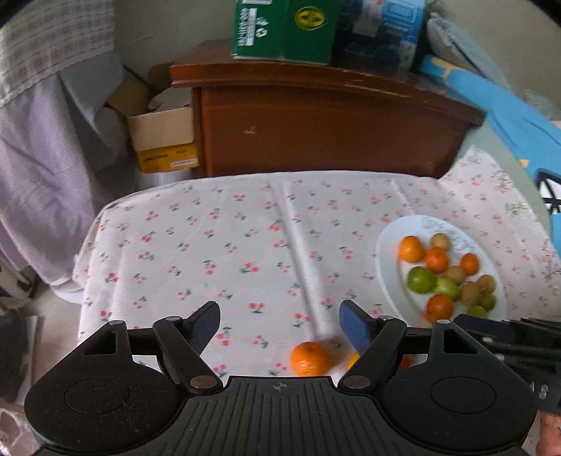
Measure how far point (409, 182) and point (103, 198) are from each other. Answer in cm.
=> Somewhere around 54.5 cm.
Does point (264, 345) or point (367, 287) sit farther from the camera?
=> That's point (367, 287).
What depth does the camera see point (205, 352) at, in cm?
=> 20.4 cm, roughly.
What is the depth value of point (409, 182), in cm?
=> I'd say 39.3 cm.
Between point (221, 375) and point (219, 175), how much farther out is the latter, in cm?
=> Around 16.9 cm, I think.
Estimate how far from the lens point (103, 198) is. Answer in cm.
=> 40.3 cm from the camera.
